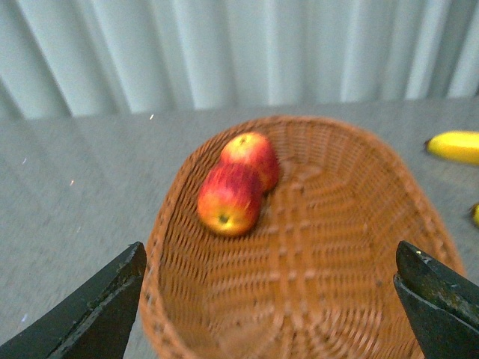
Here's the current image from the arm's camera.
Operator: From the hand camera, give the basket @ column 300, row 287's vertical offset from the gripper centerline. Use a full sentence.
Robot: In the gripper frame, the basket's up/down displacement from the approach line is 14.0 cm down.
Operator: Estimate the camera's range to the basket. Use a full sentence.
Robot: The photo places the basket at a depth of 26.1 cm.
Operator: The big yellow-red apple @ column 230, row 194 and the banana @ column 458, row 146, which one is more close to the robot fingers? Use a full sentence.
Robot: Of the big yellow-red apple @ column 230, row 194 and the banana @ column 458, row 146, the one closer to the gripper's fingertips is the big yellow-red apple.
Operator: Looking at this frame, should the TCP go left to align with the basket?
Robot: No.
